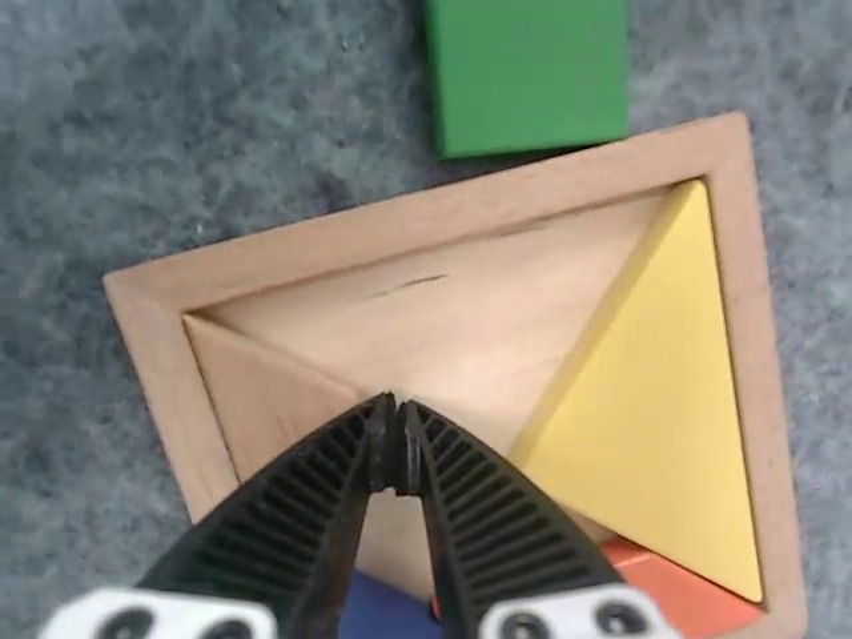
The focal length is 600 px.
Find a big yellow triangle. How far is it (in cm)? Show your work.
Position in the image: (652, 426)
Endpoints: (531, 419), (734, 390)
Size in pixels = sqrt((734 - 531)**2 + (419 - 390)**2) = 205 px
Real size ~ 4.3 cm
Depth = focal length * real size / size in pixels = 600 * 4.3 / 205 = 12.6 cm
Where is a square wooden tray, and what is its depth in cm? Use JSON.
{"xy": [414, 220], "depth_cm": 11.3}
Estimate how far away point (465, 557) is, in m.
0.085
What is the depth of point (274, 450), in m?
0.116
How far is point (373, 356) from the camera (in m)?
0.118
